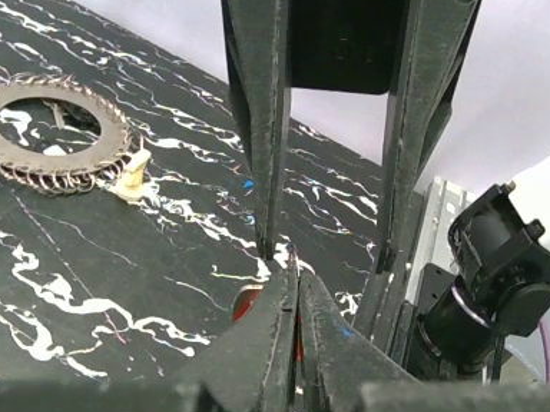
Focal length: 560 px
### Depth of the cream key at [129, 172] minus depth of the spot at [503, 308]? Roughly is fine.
It's 8 cm farther away.

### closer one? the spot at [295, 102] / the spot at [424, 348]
It looks like the spot at [424, 348] is nearer.

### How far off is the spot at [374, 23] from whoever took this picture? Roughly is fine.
18 cm from the camera.

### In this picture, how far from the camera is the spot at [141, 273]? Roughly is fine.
Close to 42 cm.

